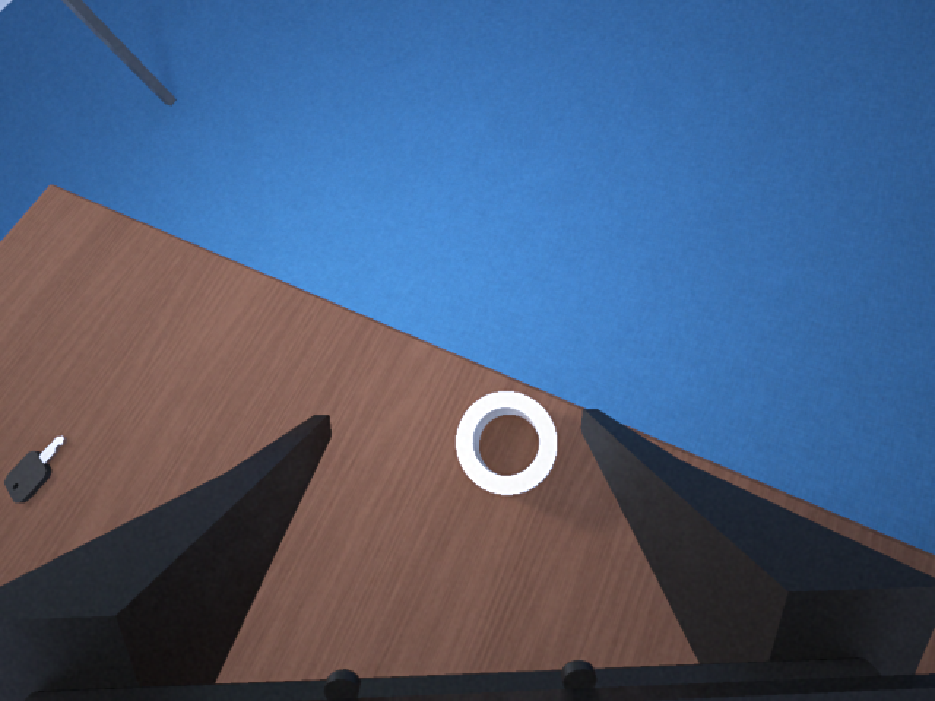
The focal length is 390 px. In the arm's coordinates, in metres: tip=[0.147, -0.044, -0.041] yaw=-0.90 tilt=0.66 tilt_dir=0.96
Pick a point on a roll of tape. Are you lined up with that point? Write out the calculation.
Roll of tape: pixel (479, 422)
Spot straight below the gripper: (472, 433)
Gap right in the picture ~ 0.003 m
Gap up in the picture ~ 0.005 m
Picture right, in the arm's axes = (cos(yaw), sin(yaw)) = (cos(-0.90), sin(-0.90)) = (0.622, -0.783)
Picture up, in the arm's axes = (-sin(yaw), cos(yaw)) = (0.783, 0.622)
Move = gap right * picture right + gap up * picture up = 0.003 * (0.622, -0.783) + 0.005 * (0.783, 0.622) = (0.006, 0.001) m
Goal = tip + move = (0.147, -0.044) + (0.006, 0.001) = (0.153, -0.043) m
Distance to move = sqrt(0.006**2 + 0.001**2) = 0.006 m
Lined up (within 0.02 m)? 0.006 < 0.02, so yes
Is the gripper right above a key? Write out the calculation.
Key: pixel (31, 472)
Spot straight below the gripper: (472, 433)
Gap right in the picture ~ -0.295 m
Gap up in the picture ~ -0.007 m
Picture right, in the arm's axes = (cos(yaw), sin(yaw)) = (cos(-0.90), sin(-0.90)) = (0.622, -0.783)
Picture up, in the arm's axes = (-sin(yaw), cos(yaw)) = (0.783, 0.622)
Move = gap right * picture right + gap up * picture up = -0.295 * (0.622, -0.783) + (-0.007) * (0.783, 0.622) = (-0.189, 0.227) m
Goal = tip + move = (0.147, -0.044) + (-0.189, 0.227) = (-0.042, 0.183) m
Distance to move = sqrt((-0.189)**2 + 0.227**2) = 0.295 m
Lined up (within 0.02 m)? 0.295 >= 0.02, so no
